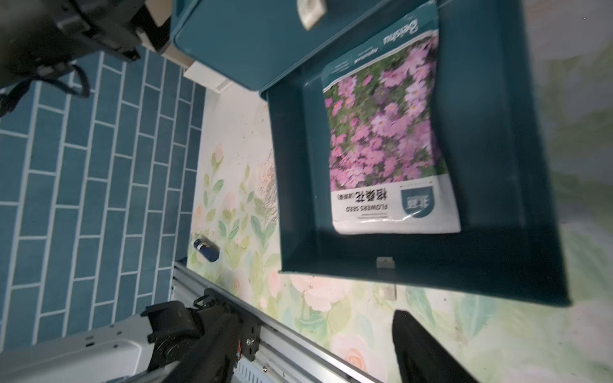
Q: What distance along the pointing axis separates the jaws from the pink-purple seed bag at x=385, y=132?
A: About 5.1 inches.
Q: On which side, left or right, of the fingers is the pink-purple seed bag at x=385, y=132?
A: Right.
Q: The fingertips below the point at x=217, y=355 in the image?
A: No.
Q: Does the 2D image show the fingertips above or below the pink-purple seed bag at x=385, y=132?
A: Below.
